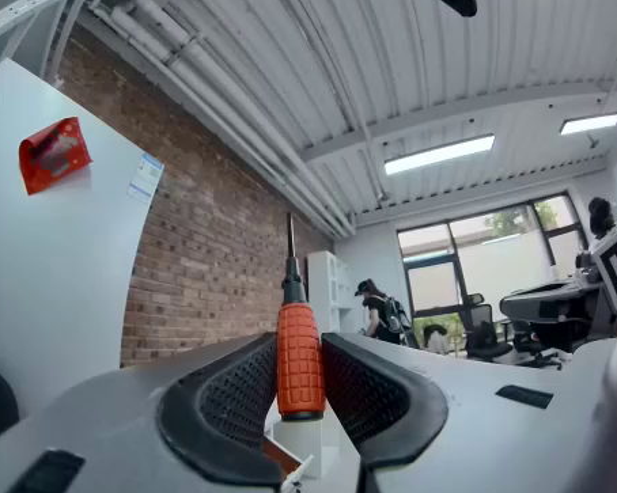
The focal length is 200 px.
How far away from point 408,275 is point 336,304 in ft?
5.590

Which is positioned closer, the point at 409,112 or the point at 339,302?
the point at 409,112

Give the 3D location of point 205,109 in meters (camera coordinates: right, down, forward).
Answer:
(-0.709, -0.958, 1.157)

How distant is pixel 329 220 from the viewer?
2933 mm

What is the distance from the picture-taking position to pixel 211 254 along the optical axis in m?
1.294

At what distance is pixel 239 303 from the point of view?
1458 mm

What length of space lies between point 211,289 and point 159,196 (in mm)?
666

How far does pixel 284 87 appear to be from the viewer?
4.782 ft

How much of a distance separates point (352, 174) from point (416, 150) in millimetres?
859

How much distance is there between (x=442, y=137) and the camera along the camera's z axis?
2000 mm

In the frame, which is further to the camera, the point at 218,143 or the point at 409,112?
the point at 409,112

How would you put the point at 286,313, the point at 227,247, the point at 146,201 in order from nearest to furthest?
the point at 286,313 → the point at 146,201 → the point at 227,247

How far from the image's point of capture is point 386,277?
126.81 inches

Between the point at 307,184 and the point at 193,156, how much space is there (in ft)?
4.394

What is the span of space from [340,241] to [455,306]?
2.233 metres

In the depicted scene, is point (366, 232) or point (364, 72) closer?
point (364, 72)

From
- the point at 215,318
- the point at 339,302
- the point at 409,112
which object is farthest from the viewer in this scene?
the point at 339,302

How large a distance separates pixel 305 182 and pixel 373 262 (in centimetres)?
186.3

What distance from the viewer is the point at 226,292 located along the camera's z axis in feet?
4.445

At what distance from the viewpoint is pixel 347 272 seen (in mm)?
3095

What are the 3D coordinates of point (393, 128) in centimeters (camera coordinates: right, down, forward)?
(82.3, -111.2, 171.5)

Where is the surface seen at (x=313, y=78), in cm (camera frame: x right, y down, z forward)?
(5.8, -139.2, 139.5)

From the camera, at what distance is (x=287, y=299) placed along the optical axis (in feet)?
0.399
